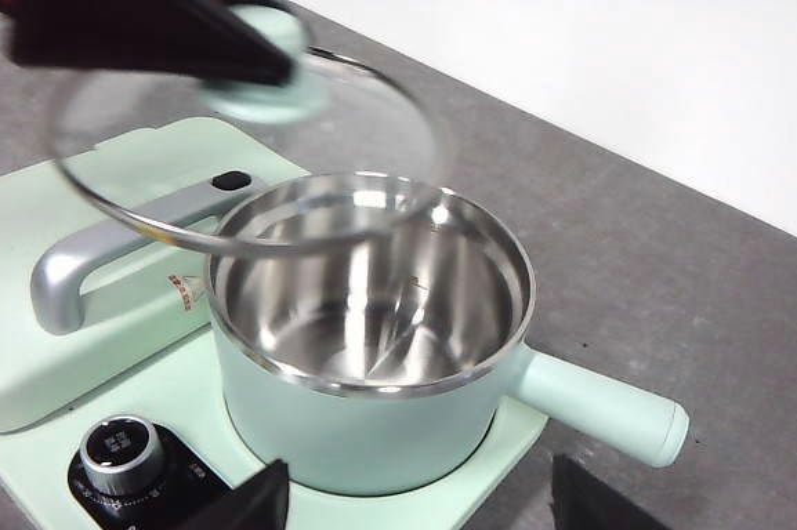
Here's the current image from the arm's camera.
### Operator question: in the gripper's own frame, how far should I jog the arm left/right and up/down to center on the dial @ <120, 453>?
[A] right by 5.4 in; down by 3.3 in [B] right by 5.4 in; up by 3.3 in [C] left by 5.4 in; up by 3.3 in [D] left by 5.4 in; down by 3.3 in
[D]

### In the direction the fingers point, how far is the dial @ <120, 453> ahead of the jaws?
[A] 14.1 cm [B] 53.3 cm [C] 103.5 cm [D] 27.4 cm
[A]

